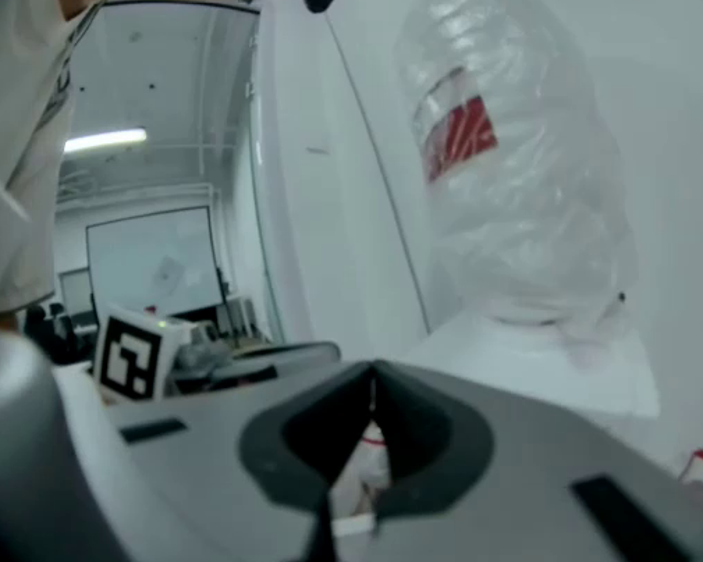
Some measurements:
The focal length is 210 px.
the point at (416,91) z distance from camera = 0.20 m
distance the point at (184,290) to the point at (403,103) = 2.02 m
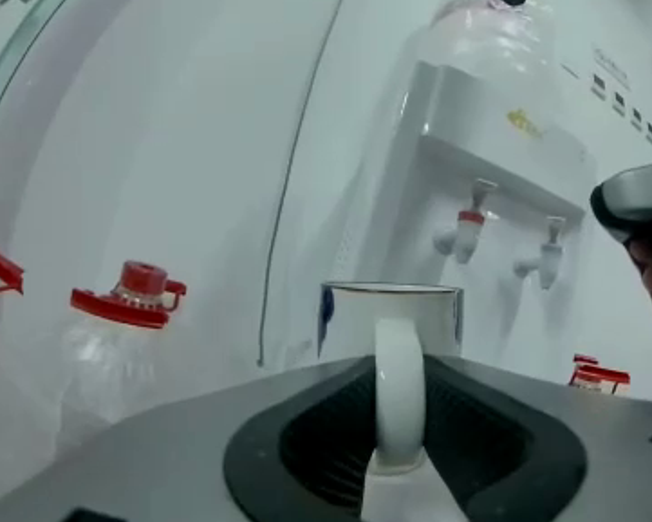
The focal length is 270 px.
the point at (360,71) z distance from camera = 0.49 m
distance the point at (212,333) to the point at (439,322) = 0.46 m
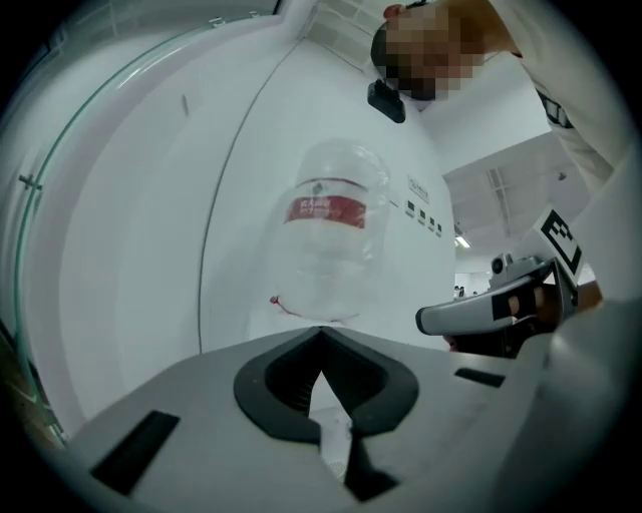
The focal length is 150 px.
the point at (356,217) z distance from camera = 0.28 m
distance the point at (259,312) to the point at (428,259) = 0.96 m
